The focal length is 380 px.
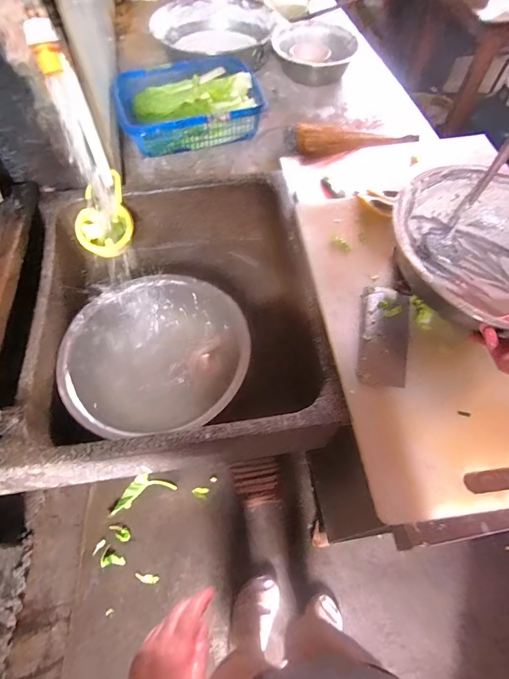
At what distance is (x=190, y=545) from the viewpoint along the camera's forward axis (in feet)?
3.88

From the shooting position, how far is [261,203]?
84.1 centimetres

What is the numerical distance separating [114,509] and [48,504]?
25.4 centimetres

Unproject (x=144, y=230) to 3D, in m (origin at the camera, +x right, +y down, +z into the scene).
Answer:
(-0.258, -0.257, 0.894)

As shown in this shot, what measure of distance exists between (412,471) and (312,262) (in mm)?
378

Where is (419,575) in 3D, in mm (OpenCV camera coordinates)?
(503, 721, 1159)

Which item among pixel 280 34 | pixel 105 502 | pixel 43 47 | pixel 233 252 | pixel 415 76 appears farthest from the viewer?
pixel 415 76

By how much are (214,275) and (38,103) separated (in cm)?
48.3

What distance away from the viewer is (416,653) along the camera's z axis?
3.460 ft

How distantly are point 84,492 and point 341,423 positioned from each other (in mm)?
997

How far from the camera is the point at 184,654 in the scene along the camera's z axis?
0.36m

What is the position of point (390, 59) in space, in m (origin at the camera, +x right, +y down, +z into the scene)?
(0.716, -1.478, 2.007)

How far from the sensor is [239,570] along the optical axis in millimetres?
1149

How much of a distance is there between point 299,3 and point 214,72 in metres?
0.46

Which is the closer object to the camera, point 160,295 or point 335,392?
point 335,392

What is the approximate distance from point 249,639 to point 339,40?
1.70 metres

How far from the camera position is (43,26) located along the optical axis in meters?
0.48

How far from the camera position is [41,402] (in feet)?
2.02

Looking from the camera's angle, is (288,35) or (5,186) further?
(288,35)

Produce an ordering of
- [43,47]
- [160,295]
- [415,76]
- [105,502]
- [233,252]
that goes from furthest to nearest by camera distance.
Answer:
[415,76]
[105,502]
[233,252]
[160,295]
[43,47]

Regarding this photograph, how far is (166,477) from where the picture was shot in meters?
1.26

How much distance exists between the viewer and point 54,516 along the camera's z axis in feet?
3.43

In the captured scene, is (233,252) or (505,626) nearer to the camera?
(233,252)
